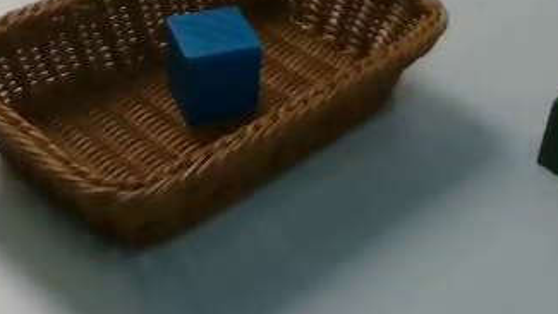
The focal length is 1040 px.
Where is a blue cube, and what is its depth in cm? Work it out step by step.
Pixel: (215, 60)
Edge pixels: (206, 10), (225, 120)
Apparent size = √((225 − 206)² + (120 − 10)²) = 112 px
True size ≈ 7.1 cm
Distance from the camera = focal length × true size / apparent size = 1040 × 7.1 / 112 = 65.9 cm
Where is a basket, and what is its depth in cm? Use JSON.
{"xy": [62, 78], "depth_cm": 69.1}
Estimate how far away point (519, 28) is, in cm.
80.6
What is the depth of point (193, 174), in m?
0.559
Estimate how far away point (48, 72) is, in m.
0.682
